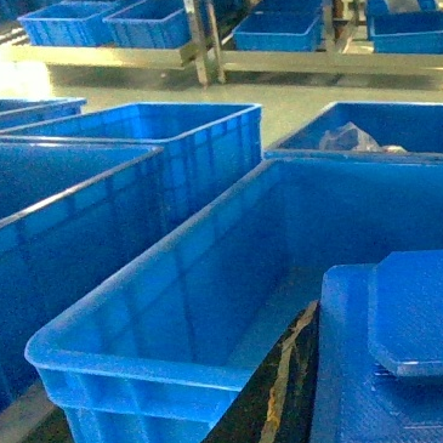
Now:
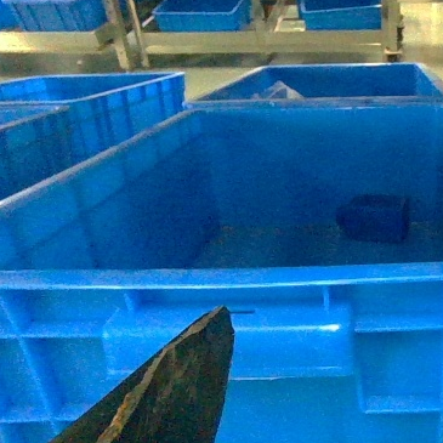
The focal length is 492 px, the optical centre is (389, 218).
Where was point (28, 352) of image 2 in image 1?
[145, 426]
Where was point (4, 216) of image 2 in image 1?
[119, 288]
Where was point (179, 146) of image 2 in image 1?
[260, 197]
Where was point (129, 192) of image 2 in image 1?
[217, 248]
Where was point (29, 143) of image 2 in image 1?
[130, 184]
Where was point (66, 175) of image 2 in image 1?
[170, 241]
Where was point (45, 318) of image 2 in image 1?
[161, 401]
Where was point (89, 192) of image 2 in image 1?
[186, 254]
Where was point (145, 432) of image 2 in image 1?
on the gripper
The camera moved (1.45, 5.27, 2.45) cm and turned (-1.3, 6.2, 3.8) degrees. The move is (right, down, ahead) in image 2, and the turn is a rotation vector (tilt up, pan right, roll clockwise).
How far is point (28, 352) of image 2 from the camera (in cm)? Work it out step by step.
In image 1: (145, 426)
Lens distortion: small
With the camera's turn undone = (145, 426) rotated by (1.3, -6.2, -3.8) degrees = (93, 443)
Parallax in y = 443 - 352 = 91 px
Pixels from centre = 443 - 218 = 225 px
Depth = (focal length * move down - pixels from centre * move ahead) / parallax = (492 * 5.27 - 225 * 2.45) / 91 = (2592.84 - 551.25) / 91 = 2041.59 / 91 = 22.4 cm
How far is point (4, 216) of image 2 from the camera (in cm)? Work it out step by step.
In image 1: (119, 288)
Lens distortion: too large to triangulate
Depth: about 28.1 cm
